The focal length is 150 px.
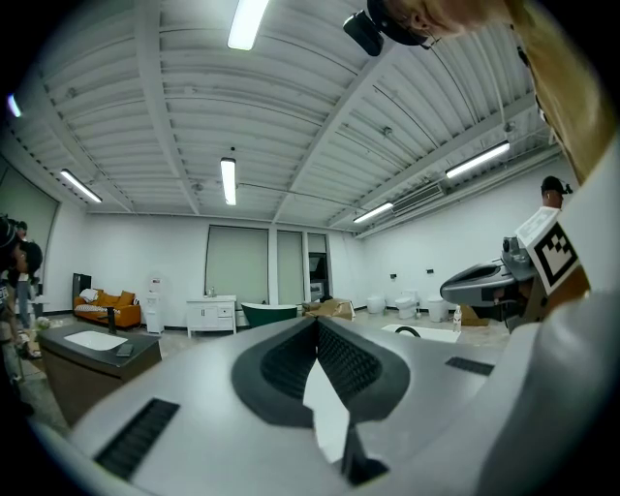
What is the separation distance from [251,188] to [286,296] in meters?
2.681

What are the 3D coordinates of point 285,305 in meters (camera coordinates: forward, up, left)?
(3.276, -1.402, 0.635)

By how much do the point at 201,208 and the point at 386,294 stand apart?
548.1cm

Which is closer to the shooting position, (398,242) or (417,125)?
(417,125)

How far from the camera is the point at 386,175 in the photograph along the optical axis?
2351mm

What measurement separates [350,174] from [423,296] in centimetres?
334.4

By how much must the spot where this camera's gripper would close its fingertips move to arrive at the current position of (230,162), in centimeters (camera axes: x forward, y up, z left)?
(134.2, 104.7, 97.5)

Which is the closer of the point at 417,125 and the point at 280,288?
the point at 417,125

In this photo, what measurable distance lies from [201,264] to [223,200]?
1.535m

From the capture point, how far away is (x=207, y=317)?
225.8 cm

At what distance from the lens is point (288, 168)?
6.943ft

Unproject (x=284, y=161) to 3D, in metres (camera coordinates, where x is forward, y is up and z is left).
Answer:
(1.966, 1.262, 0.413)

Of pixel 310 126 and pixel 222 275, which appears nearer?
pixel 310 126

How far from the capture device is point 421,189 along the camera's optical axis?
2412 millimetres

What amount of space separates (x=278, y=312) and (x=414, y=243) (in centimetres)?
368.9

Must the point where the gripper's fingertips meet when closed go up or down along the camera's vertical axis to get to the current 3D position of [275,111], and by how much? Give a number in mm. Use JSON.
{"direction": "up", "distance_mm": 1478}

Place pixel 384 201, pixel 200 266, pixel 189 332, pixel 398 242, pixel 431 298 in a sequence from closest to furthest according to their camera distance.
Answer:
pixel 189 332 < pixel 431 298 < pixel 200 266 < pixel 384 201 < pixel 398 242

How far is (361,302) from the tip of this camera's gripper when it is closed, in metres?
4.967

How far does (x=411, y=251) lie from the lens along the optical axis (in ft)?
11.352

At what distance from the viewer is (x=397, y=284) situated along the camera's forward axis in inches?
147.91

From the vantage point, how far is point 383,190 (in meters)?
2.562

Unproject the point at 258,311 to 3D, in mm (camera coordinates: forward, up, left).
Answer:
(2591, -1260, 1043)

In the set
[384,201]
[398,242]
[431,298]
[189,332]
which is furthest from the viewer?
[398,242]

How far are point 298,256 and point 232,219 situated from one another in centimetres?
198.8

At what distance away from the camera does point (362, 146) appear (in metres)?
1.738

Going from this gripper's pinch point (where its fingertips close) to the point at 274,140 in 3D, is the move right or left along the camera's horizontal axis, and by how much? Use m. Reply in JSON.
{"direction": "left", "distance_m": 0.483}

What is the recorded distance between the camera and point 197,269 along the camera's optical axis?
9.026 feet
